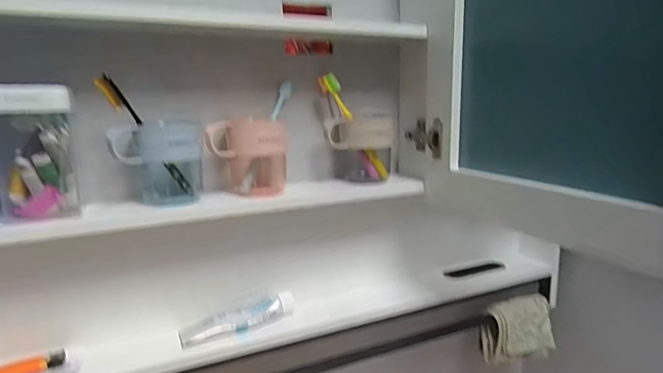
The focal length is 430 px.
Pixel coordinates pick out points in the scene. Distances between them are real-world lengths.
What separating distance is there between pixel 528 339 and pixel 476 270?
0.15m

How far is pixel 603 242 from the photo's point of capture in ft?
1.58

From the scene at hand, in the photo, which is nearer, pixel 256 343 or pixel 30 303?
pixel 30 303

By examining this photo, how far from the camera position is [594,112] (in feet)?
1.61

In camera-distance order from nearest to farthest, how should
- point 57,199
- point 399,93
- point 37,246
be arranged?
point 57,199, point 37,246, point 399,93

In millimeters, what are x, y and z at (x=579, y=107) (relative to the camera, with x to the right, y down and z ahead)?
(297, -95, 520)

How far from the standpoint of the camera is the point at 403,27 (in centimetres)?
68.4

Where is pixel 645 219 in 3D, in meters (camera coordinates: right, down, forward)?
(0.291, 0.030, 0.401)

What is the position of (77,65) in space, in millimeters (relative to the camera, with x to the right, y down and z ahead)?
(-348, -166, 594)

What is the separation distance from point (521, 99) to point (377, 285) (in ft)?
1.23

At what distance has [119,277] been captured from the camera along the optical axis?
597 mm

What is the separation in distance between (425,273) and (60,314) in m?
0.59

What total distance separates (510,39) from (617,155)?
0.879 ft

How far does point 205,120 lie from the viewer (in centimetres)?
65.5

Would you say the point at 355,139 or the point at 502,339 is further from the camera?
the point at 502,339

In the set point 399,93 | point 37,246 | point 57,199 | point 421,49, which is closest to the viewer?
point 57,199

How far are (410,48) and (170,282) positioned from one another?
50.6cm

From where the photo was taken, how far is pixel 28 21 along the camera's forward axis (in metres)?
0.55

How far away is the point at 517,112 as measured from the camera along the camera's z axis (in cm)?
67.8

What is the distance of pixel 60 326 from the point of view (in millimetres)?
572

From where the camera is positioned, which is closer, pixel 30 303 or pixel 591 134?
pixel 591 134

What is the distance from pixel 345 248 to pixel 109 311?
13.95 inches

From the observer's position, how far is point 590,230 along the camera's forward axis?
18.85 inches
